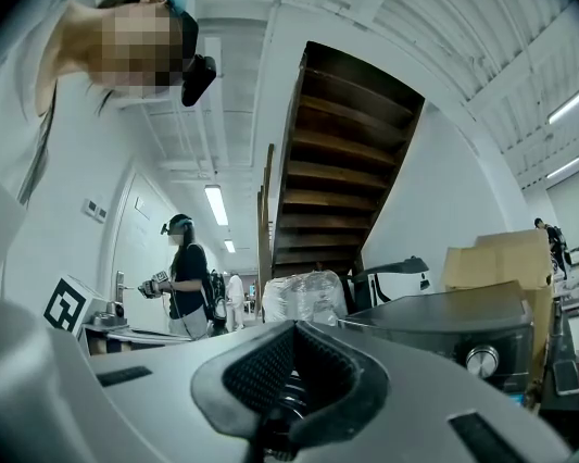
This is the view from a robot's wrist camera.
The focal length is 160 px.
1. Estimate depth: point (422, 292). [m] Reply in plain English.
Looks like 1.00 m.
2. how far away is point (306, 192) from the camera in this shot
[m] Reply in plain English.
Around 1.60 m.
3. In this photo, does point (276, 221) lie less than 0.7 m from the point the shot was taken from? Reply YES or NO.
NO.
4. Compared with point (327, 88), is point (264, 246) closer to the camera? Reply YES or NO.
NO.
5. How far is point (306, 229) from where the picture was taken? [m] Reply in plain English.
About 1.92 m.
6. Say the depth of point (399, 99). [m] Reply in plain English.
Roughly 1.19 m from the viewpoint.
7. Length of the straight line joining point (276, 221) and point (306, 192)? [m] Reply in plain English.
Best guess: 0.41 m.
